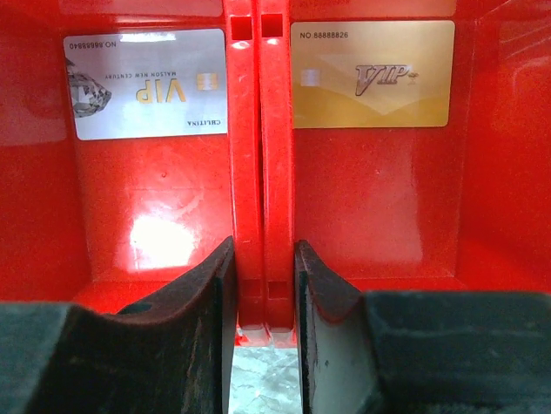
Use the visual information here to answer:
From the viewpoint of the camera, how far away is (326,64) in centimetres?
17.7

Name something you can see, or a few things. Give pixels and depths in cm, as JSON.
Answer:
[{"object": "red bins", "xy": [245, 129], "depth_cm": 11.4}, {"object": "gold credit card", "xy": [372, 74], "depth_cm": 17.8}, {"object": "grey-silver credit card", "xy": [149, 84], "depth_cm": 18.2}]

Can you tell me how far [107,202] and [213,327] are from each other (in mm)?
142

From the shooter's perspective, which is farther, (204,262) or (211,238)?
(211,238)

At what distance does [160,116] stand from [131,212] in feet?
0.19

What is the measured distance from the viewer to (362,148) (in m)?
0.19

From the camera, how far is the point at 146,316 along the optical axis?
0.07m

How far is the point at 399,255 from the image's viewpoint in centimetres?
20.1

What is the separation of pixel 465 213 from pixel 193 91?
0.542 ft

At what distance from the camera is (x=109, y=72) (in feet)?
0.59

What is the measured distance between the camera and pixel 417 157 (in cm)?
18.8

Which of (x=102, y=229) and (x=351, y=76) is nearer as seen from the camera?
(x=351, y=76)

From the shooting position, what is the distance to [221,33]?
0.18 metres

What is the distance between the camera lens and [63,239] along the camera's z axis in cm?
18.4

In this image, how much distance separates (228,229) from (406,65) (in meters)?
0.13

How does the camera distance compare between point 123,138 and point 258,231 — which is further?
point 123,138

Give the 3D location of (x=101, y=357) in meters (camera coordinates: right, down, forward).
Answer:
(-0.020, 0.018, 0.040)

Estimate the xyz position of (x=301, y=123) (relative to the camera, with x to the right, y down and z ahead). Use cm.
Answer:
(1.4, -4.5, 18.4)
